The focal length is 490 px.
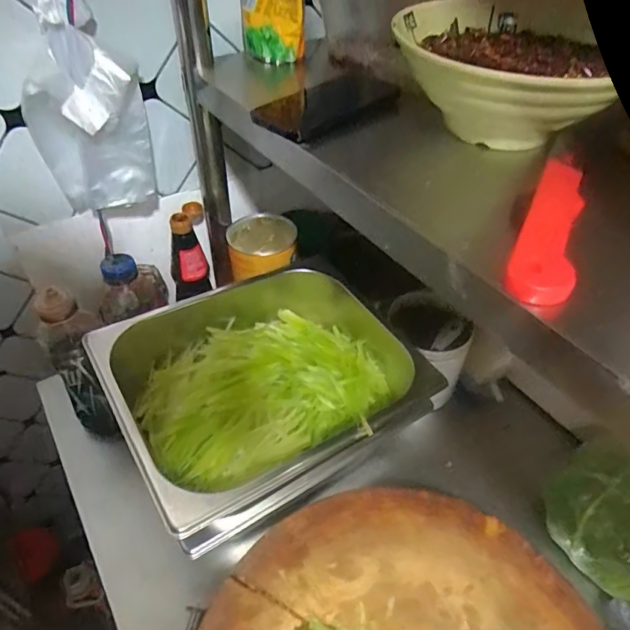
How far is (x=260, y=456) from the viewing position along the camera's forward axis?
1.728 feet

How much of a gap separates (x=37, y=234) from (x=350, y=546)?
20.75 inches

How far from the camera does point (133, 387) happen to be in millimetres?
594

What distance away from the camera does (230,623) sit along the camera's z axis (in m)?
0.444

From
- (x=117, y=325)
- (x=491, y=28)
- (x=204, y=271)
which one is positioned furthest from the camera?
(x=204, y=271)

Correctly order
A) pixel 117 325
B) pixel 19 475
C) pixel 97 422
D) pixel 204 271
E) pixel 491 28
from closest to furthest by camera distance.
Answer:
pixel 491 28 → pixel 117 325 → pixel 97 422 → pixel 204 271 → pixel 19 475

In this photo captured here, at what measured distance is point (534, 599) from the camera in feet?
1.514

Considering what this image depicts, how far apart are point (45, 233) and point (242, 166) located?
278 millimetres

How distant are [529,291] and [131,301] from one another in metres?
0.501

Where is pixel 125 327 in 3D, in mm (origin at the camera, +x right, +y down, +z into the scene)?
(-219, 14, 571)

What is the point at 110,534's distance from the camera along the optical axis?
63.9 cm

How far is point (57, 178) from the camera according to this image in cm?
60.3

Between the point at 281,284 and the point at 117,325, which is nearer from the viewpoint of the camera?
the point at 117,325

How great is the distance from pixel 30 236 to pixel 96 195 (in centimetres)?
10.9

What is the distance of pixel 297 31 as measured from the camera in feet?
1.791

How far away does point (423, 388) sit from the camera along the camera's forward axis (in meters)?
0.545

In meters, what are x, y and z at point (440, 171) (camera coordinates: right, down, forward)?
(0.114, -0.131, 0.450)

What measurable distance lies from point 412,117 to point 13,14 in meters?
0.410

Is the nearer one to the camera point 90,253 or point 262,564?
point 262,564

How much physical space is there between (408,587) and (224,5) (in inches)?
26.88

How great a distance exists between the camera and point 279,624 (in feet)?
1.466

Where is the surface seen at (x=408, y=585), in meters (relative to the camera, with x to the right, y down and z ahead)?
(0.090, 0.259, 0.472)

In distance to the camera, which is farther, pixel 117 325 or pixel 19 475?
pixel 19 475
